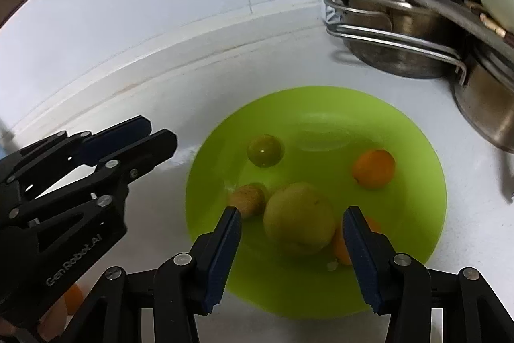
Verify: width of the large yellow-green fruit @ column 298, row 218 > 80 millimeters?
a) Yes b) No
b) No
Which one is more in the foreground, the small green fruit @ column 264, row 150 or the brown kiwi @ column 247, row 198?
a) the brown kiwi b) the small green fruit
a) the brown kiwi
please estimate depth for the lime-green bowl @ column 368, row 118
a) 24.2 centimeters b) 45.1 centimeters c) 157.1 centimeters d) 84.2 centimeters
a) 24.2 centimeters
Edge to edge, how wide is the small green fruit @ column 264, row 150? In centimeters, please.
3.0 centimeters
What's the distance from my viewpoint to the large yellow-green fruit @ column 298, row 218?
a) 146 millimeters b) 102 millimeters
a) 146 millimeters
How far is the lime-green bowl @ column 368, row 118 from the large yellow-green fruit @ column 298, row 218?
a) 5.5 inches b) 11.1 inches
a) 5.5 inches
